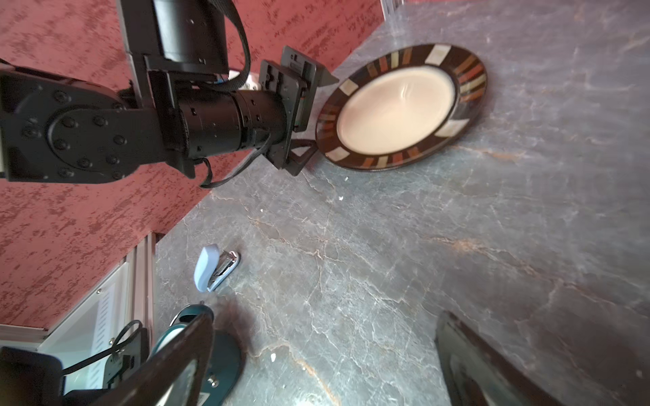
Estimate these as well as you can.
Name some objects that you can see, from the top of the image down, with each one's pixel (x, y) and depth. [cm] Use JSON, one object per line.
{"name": "brown patterned plate", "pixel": [468, 74], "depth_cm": 27.6}
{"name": "light blue stapler", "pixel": [213, 265], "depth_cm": 29.9}

